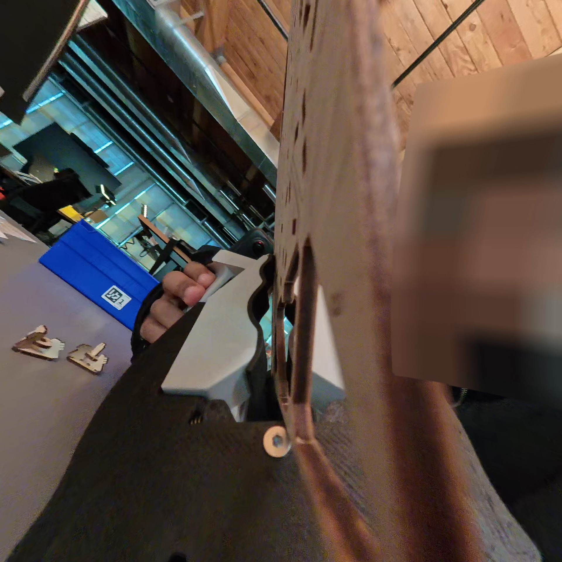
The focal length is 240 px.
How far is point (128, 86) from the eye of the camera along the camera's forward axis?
417.5cm

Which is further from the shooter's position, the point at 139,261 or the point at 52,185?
the point at 139,261

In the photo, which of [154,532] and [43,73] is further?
[43,73]

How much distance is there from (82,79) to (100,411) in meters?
7.09

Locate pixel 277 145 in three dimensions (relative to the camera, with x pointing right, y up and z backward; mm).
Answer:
(-40, 1625, -2818)

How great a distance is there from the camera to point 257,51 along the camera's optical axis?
2.78 m

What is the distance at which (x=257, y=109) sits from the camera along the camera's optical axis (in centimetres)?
328.2

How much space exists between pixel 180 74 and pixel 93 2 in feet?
3.63

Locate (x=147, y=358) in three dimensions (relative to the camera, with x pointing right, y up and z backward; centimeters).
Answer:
(-4.1, -2.4, -7.2)

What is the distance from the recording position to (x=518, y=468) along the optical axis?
0.19 metres

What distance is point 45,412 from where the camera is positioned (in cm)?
15.3

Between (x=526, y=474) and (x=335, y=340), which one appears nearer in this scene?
(x=335, y=340)

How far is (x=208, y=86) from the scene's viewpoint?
2500 millimetres

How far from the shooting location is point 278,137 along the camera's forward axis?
3.09 metres

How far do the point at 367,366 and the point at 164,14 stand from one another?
11.679 ft

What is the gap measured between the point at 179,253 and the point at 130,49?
4.22 metres

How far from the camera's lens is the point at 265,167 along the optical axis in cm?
289.8

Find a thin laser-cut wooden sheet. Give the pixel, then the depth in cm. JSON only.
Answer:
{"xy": [334, 182], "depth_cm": 4.7}
